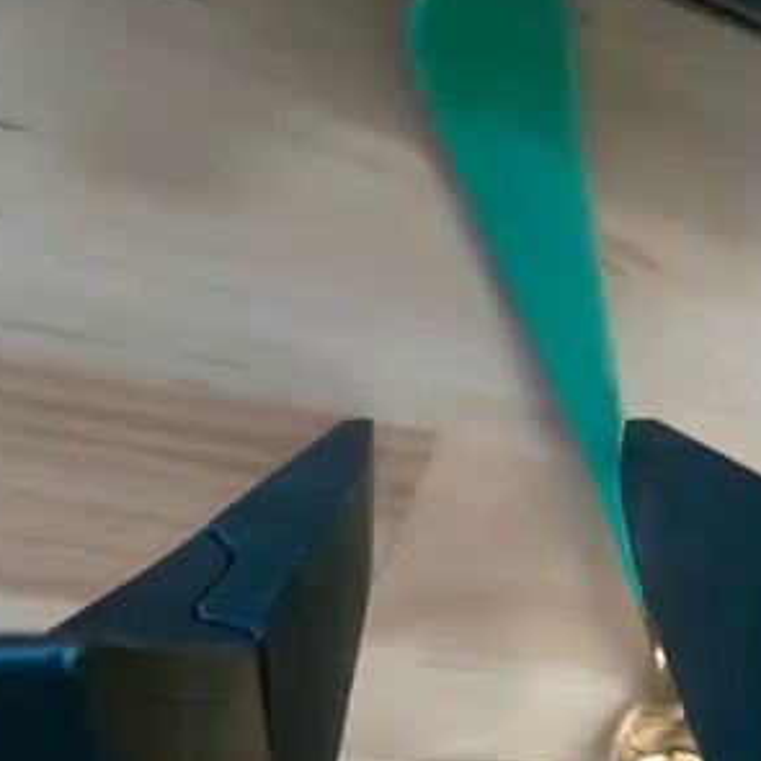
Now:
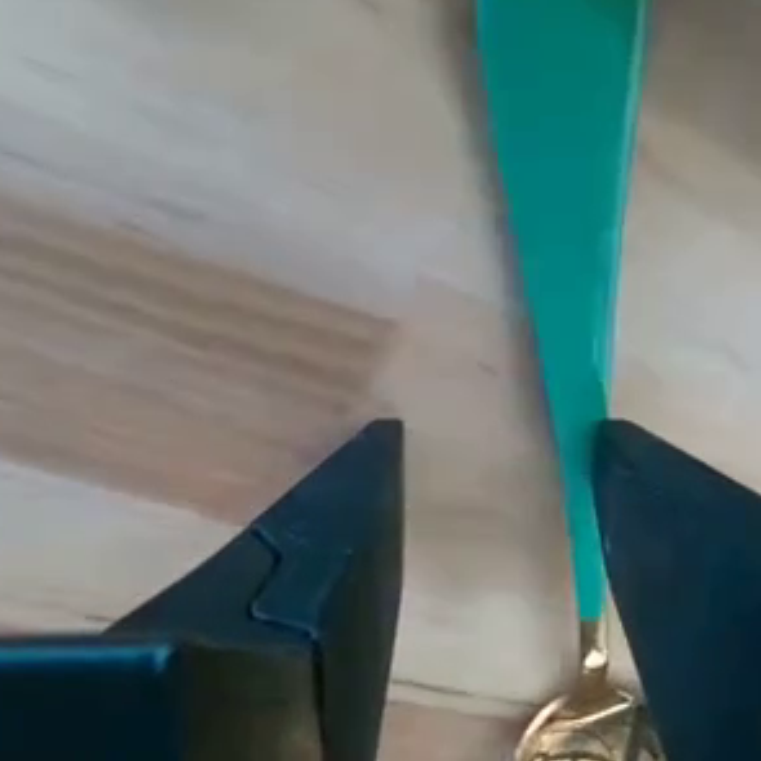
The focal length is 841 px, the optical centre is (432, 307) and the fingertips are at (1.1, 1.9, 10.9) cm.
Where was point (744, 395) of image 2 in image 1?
[758, 443]
